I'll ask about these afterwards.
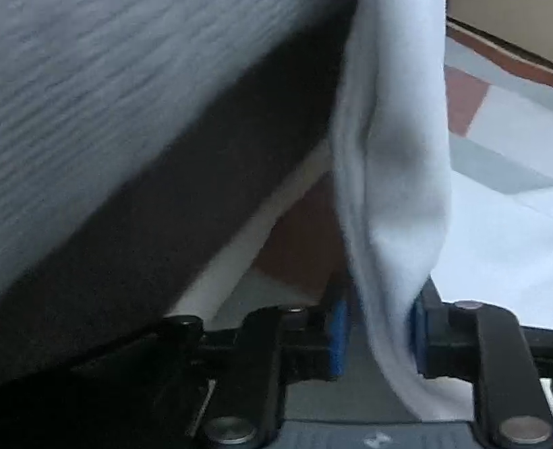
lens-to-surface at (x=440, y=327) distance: 103 millimetres
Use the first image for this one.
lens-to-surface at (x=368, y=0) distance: 93 millimetres
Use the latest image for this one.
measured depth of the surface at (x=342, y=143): 113 millimetres
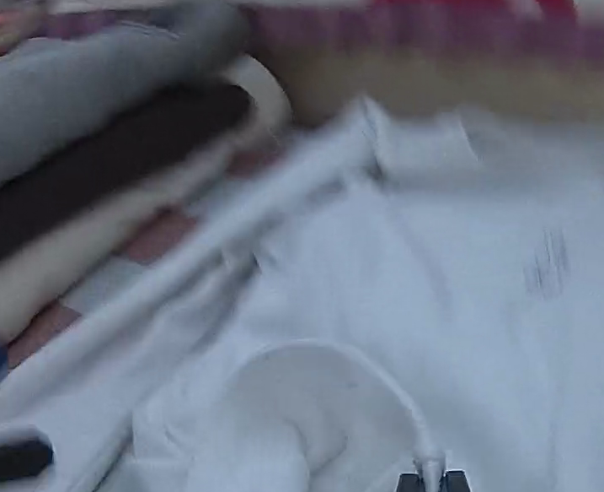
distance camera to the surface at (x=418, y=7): 482 millimetres
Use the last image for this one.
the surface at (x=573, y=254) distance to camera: 367 millimetres
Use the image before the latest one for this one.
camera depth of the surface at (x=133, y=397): 75 millimetres
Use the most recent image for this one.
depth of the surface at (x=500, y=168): 425 millimetres
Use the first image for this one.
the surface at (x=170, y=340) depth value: 95 millimetres
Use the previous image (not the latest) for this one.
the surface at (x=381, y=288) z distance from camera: 124 millimetres
